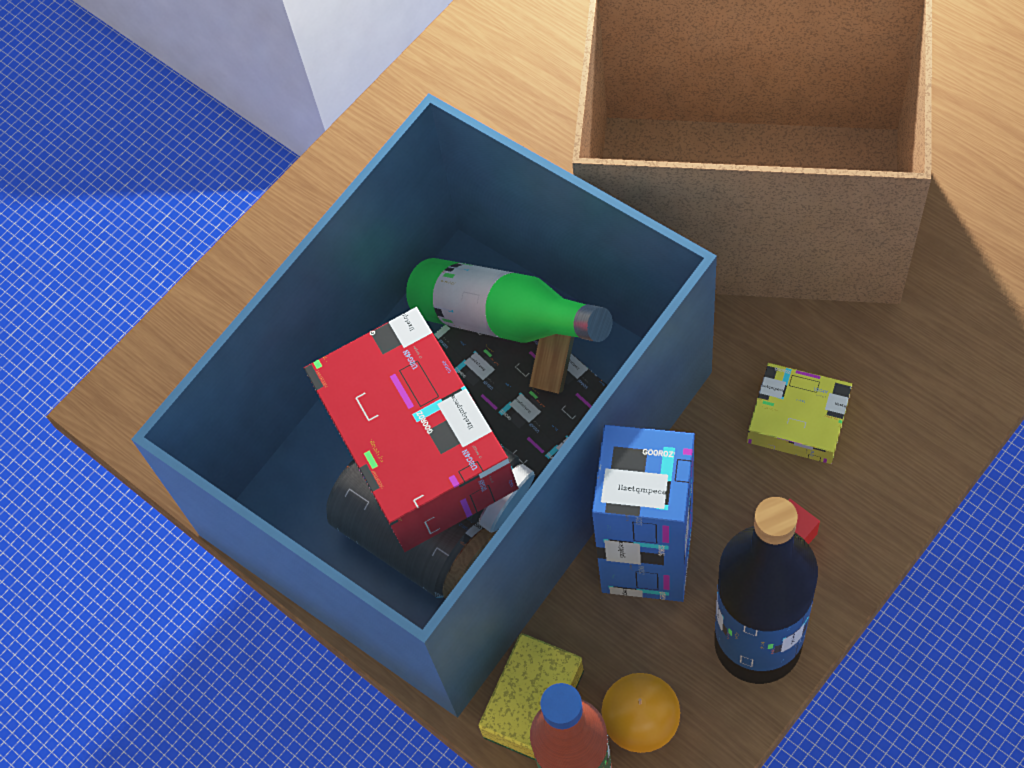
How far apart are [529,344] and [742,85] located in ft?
1.09

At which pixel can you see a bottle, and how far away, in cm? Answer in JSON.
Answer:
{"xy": [568, 731], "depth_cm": 126.9}

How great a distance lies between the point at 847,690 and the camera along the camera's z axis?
2.26 meters

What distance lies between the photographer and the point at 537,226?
1573mm

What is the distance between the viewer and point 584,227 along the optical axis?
4.958ft

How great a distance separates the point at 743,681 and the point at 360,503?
14.39 inches

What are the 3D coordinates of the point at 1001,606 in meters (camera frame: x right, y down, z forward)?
(0.652, 0.297, 2.288)

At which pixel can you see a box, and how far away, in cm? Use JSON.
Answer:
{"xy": [412, 429], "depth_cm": 138.3}

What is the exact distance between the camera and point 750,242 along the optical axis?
1552mm

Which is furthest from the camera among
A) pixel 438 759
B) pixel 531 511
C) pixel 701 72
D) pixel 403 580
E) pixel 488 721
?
pixel 438 759

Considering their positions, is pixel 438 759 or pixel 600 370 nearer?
pixel 600 370

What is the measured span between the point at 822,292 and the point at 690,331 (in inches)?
8.31

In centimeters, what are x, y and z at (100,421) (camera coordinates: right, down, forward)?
(-39.4, 3.6, 164.4)

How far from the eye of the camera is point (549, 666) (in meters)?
1.46

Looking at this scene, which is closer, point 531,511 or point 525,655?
point 531,511

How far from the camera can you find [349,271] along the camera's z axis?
1.54 m

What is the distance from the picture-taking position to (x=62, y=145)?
108.04 inches

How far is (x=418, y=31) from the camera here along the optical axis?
257.8 cm

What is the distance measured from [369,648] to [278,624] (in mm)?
906
